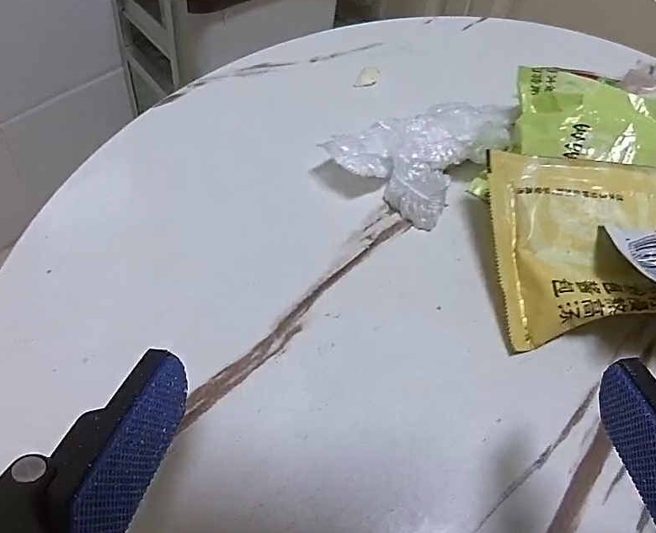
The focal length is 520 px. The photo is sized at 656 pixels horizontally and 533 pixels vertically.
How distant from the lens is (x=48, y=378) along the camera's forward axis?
0.174 metres

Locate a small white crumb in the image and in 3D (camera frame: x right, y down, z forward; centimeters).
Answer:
(366, 78), at (2.1, -10.7, 29.0)

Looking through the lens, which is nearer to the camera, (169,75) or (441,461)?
(441,461)

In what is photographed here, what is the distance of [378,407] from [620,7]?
0.730 meters

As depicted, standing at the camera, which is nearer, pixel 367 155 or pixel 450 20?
pixel 367 155

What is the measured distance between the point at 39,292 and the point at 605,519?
0.228 metres

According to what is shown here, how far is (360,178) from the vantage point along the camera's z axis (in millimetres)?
241

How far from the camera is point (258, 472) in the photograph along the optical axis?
0.527ft

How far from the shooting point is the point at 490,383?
181 millimetres

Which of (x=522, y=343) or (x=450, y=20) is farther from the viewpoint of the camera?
(x=450, y=20)

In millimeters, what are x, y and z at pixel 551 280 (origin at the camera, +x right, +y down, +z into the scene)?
(82, 6, 183)

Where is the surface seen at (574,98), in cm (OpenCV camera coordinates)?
(11.4, -7.6, 21.8)

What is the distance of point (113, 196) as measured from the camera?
0.228 meters

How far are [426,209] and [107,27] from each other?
89.9 cm

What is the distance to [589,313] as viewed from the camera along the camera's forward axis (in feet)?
0.583

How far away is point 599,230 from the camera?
0.631 ft

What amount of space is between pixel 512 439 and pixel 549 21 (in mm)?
775

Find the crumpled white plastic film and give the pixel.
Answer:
[415, 152]

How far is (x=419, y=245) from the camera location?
21.8 centimetres
